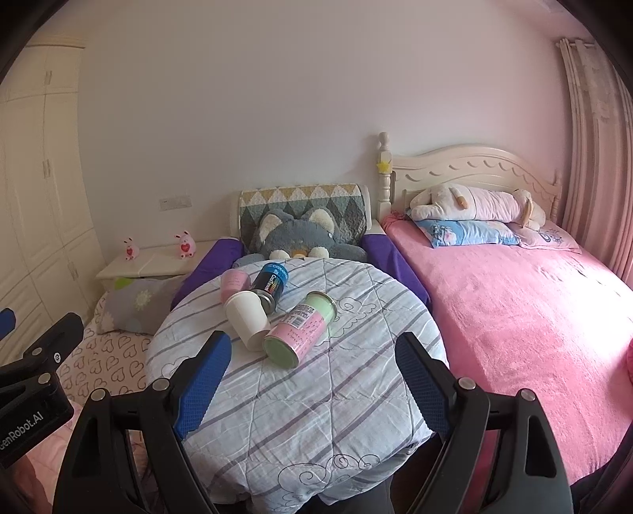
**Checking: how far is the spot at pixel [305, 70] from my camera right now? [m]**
1.025 meters

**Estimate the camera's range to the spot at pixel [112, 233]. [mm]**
1494 millimeters

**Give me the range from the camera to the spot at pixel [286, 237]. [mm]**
1133 millimeters

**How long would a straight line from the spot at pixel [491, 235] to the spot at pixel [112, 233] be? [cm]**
266.6 centimeters

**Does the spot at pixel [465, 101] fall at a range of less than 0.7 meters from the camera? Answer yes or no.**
no

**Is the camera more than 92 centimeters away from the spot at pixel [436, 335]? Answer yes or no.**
no

